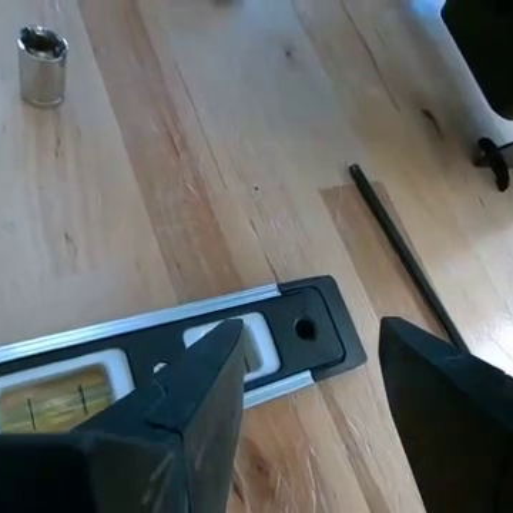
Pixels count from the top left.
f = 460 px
<question>If the gripper travels 5 cm the way it's pointing, do its fingertips pass the point level with the silver socket?
a. No b. Yes</question>
<answer>a. No</answer>
<question>Which way must the level move to be centred horizontally in the photo, right or left?
a. left b. right</question>
<answer>b. right</answer>
<question>On the screen, which way vertically is the level from the silver socket? Up or down?
a. up b. down</question>
<answer>b. down</answer>
